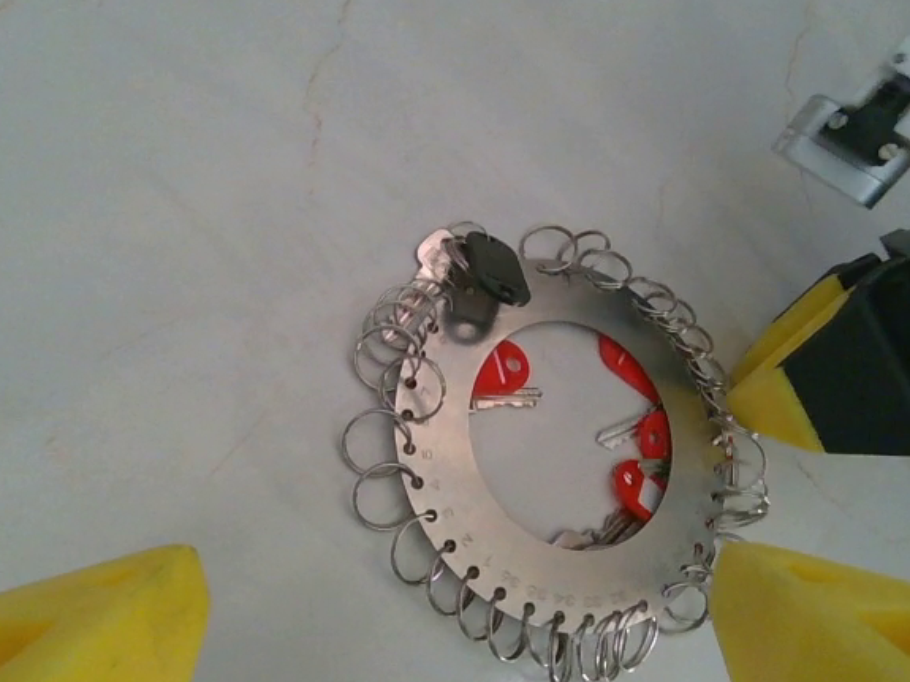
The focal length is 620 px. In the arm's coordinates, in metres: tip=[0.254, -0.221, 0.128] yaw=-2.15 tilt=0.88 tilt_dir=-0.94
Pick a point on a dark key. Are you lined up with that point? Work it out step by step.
Dark key: at (494, 268)
Where the gripper would land if lowered vertically: (321, 576)
Gap right in the picture ≈ 0.057 m
Gap up in the picture ≈ 0.108 m
Picture right, in the arm's axes = (cos(yaw), sin(yaw)) = (cos(-2.15), sin(-2.15)) = (-0.547, -0.837)
Picture up, in the arm's axes = (-sin(yaw), cos(yaw)) = (0.837, -0.547)
Move = gap right × picture right + gap up × picture up = 0.057 × (-0.547, -0.837) + 0.108 × (0.837, -0.547) = (0.059, -0.107) m
New position = tip + move = (0.254, -0.221) + (0.059, -0.107) = (0.313, -0.328) m
Distance to move = √(0.059² + (-0.107)²) = 0.122 m
Lined up (within 0.02 m)? 0.122 ≥ 0.02, so no
